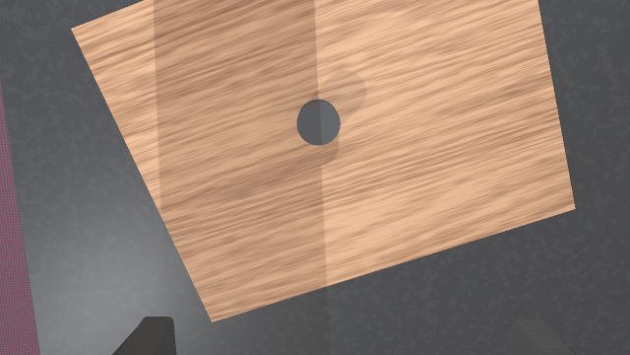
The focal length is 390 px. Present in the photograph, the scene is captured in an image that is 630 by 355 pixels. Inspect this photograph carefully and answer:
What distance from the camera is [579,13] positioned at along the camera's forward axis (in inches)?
13.34

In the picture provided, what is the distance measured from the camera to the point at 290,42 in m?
0.342

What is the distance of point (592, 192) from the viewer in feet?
1.253

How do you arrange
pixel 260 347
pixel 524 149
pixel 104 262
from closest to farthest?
pixel 524 149 < pixel 104 262 < pixel 260 347

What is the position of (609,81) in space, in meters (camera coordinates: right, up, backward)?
(0.265, 0.086, -0.354)

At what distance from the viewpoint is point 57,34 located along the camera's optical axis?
0.341 m

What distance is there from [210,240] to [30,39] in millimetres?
236

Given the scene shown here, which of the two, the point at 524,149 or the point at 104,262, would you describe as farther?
the point at 104,262

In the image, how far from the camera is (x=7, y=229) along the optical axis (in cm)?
122.4

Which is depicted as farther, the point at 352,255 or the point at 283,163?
the point at 352,255

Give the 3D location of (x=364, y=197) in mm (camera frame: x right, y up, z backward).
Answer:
(48, -19, -380)

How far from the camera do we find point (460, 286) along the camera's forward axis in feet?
1.339

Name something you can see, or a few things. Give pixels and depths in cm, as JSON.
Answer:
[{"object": "cylinder", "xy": [318, 122], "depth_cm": 33.3}]

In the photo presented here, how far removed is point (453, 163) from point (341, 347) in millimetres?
229

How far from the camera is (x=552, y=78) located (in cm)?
35.3

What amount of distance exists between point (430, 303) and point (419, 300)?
0.012 m

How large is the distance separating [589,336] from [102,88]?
0.551 metres

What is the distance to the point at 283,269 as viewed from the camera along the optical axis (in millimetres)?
400
